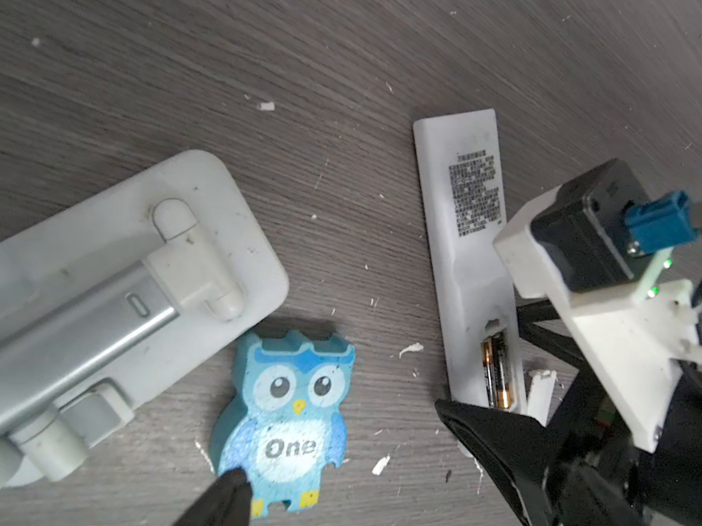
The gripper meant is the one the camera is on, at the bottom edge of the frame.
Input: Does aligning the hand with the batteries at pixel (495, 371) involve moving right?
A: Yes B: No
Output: A
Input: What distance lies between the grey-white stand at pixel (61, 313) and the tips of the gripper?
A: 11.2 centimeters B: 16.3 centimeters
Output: A
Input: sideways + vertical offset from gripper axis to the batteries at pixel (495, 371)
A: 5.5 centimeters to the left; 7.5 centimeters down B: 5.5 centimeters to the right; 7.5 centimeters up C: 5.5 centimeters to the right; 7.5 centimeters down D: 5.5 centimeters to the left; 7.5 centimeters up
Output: C
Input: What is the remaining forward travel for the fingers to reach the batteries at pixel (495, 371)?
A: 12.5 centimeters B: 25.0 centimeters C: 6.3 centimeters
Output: A
